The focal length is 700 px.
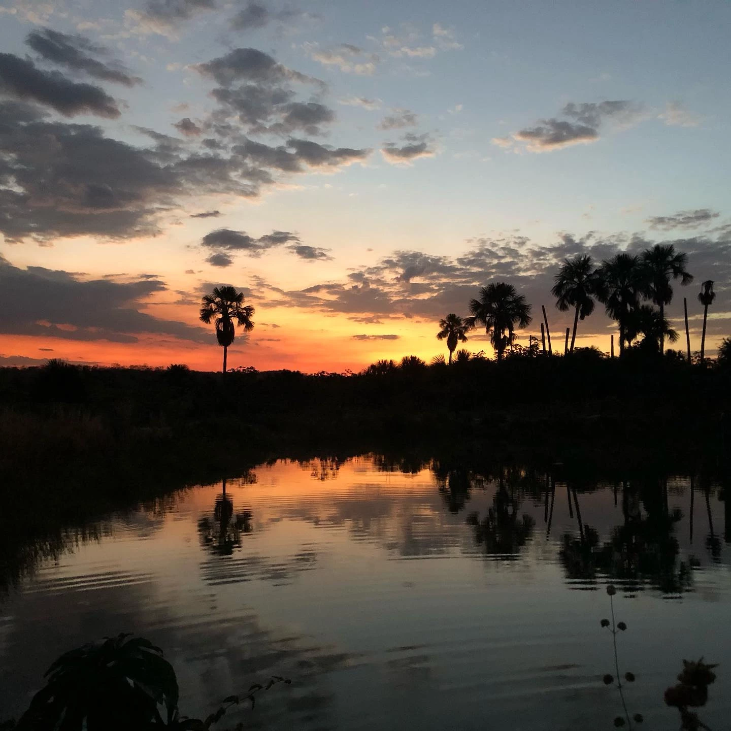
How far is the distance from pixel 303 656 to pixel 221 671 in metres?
0.78

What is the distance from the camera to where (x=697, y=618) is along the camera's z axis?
291 inches

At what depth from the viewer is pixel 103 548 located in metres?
11.5

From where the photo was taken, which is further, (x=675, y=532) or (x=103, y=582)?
(x=675, y=532)

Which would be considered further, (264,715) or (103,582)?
(103,582)

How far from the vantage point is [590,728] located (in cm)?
485

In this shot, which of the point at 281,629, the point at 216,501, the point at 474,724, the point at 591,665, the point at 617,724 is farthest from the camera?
the point at 216,501

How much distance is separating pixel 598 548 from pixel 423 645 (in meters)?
5.55

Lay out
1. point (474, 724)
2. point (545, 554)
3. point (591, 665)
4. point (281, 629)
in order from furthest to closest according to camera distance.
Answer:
point (545, 554) → point (281, 629) → point (591, 665) → point (474, 724)

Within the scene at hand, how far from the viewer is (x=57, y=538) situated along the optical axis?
1212cm

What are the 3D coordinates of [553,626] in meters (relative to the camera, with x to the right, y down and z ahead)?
(1.92, 2.67, 7.14)

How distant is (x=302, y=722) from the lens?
5008 mm

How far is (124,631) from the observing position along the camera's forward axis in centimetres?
713

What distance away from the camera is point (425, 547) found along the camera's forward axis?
11.3 m

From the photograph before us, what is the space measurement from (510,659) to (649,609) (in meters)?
2.35

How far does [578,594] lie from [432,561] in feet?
8.33

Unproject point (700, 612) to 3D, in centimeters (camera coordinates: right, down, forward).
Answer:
(365, 269, 761)

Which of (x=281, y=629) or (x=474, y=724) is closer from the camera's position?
(x=474, y=724)

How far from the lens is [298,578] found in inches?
371

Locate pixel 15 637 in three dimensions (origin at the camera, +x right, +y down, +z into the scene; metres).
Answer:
(-3.47, 2.70, 6.93)

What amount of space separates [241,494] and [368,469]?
298 inches

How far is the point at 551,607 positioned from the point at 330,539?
17.0 ft

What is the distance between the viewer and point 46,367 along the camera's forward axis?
3834cm
